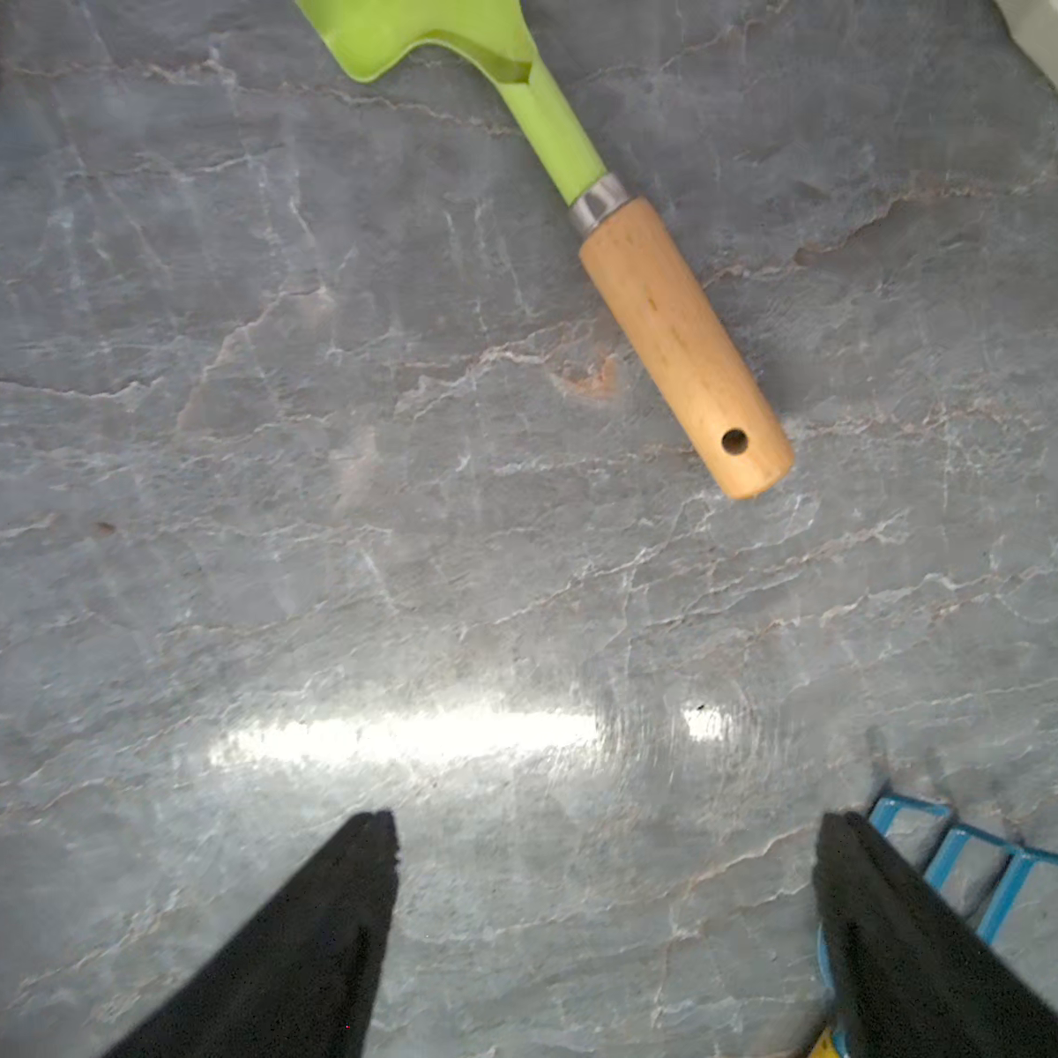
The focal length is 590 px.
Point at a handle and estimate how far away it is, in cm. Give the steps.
Pixel: (629, 255)
Edge pixels: (606, 217), (770, 487)
Apparent size = sqrt((770 - 606)**2 + (487 - 217)**2) = 316 px
Real size ~ 7.9 cm
Depth = focal length * real size / apparent size = 590 * 7.9 / 316 = 14.8 cm
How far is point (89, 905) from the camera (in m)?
0.212
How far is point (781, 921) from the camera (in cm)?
23.1
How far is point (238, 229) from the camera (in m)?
0.165
